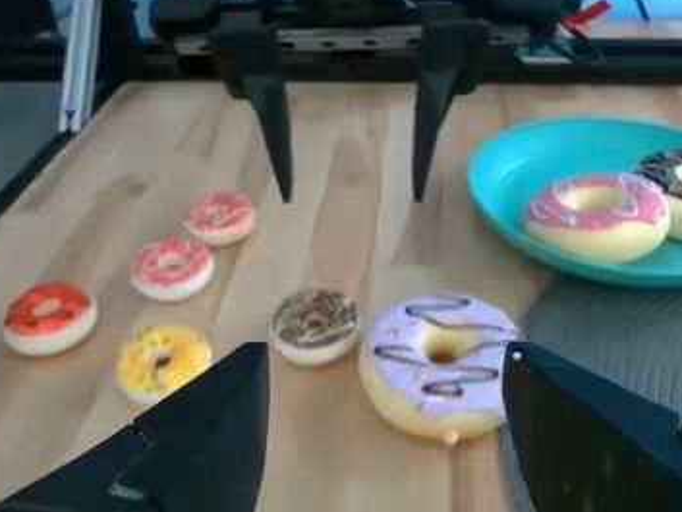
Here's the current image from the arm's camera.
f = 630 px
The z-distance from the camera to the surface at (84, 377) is 33.1 cm.
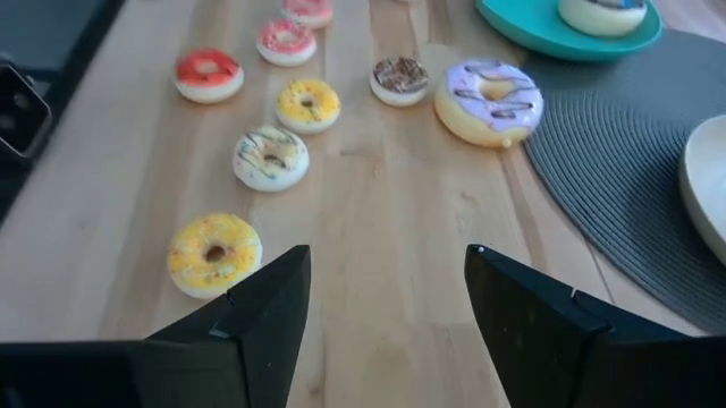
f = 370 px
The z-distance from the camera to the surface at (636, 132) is 31.5 cm.
